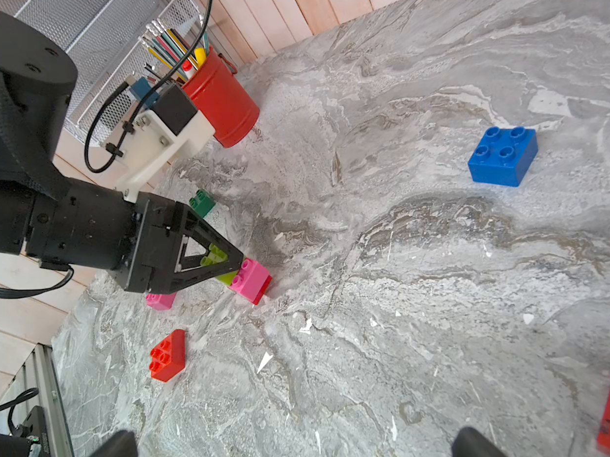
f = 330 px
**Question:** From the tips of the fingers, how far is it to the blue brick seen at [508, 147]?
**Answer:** about 230 millimetres

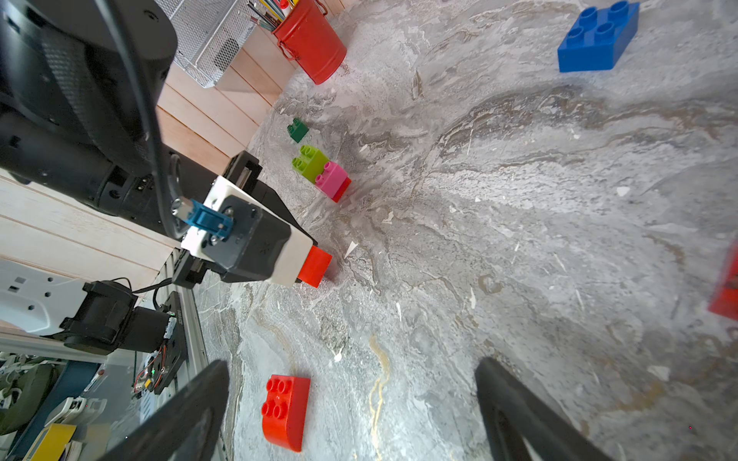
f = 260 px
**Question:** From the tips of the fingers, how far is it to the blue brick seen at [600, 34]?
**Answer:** about 248 millimetres

